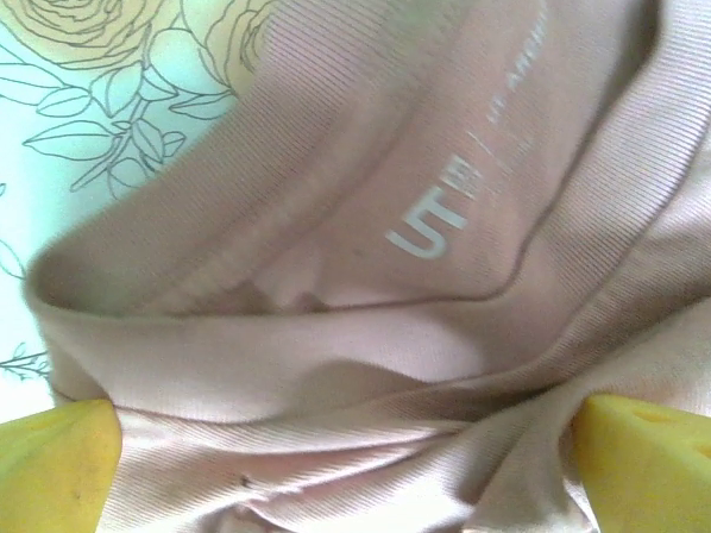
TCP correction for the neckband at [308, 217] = left by 0.3 inches; up by 1.4 inches
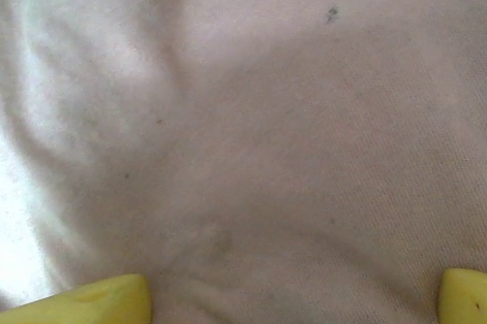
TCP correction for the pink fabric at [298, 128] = right by 0.0 inches; up by 1.3 inches
